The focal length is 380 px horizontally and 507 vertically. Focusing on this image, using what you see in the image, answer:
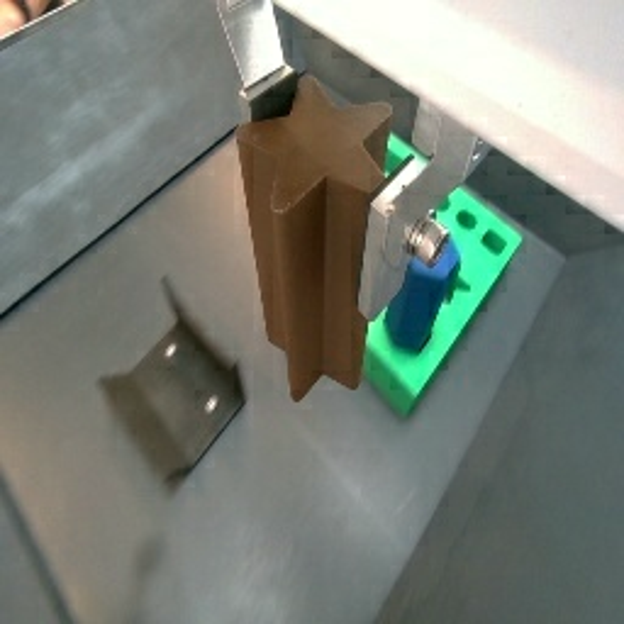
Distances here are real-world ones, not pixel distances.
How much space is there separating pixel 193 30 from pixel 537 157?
652 millimetres

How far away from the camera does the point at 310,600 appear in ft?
1.174

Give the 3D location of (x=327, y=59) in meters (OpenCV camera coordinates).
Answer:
(0.040, -0.331, 0.661)

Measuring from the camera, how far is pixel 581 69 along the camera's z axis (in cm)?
6.1

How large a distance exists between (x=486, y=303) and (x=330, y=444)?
0.829 ft

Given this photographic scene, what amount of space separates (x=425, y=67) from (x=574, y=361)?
1.378 ft

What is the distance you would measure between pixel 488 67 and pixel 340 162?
52 millimetres

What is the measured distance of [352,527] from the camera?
38.4cm

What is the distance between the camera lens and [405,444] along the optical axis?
41.9 centimetres

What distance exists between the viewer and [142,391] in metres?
0.437

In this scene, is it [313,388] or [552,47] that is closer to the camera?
[552,47]

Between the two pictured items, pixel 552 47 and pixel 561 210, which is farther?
pixel 561 210

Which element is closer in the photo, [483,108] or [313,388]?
[483,108]

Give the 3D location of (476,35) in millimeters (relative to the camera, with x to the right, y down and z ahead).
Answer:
(32, -38, 69)

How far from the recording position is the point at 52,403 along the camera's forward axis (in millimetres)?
438

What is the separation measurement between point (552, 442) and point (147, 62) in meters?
0.633

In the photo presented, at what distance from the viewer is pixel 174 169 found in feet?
1.935

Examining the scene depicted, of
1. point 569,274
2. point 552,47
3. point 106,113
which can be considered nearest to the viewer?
point 552,47

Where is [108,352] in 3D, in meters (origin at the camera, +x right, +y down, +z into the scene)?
(-0.242, 0.037, 0.467)

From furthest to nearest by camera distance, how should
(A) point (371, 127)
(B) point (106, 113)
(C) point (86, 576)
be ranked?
(B) point (106, 113) → (C) point (86, 576) → (A) point (371, 127)

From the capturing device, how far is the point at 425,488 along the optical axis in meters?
0.400

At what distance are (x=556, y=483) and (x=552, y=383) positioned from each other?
0.101 m

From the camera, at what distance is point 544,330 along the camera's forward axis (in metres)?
0.459
